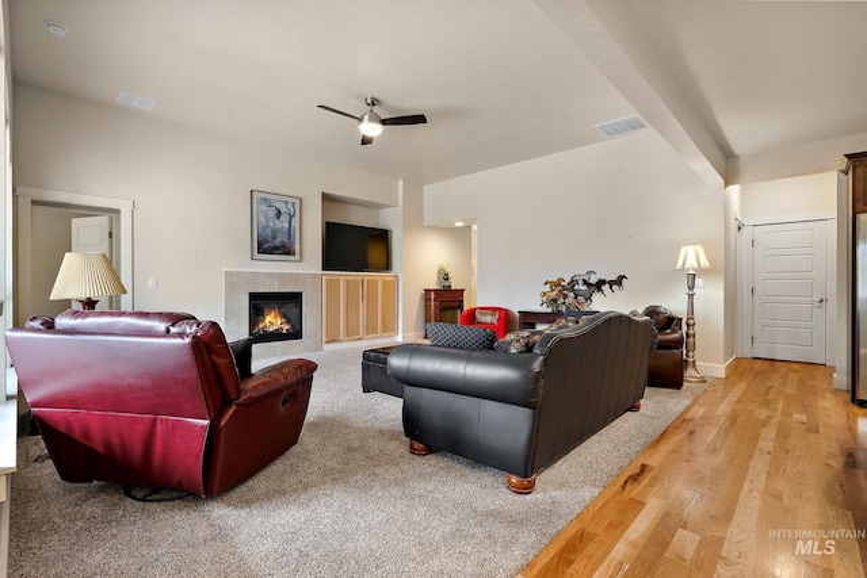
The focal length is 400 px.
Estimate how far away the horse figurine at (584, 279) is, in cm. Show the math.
Opposite edges: (569, 281), (596, 275)
Real span ≈ 39.0 cm
Span in pixels = √((596 − 569)² + (281 − 275)²) = 28 px
Depth = focal length × real span ÷ span in pixels = 400 × 39.0 ÷ 28 = 557.1 cm
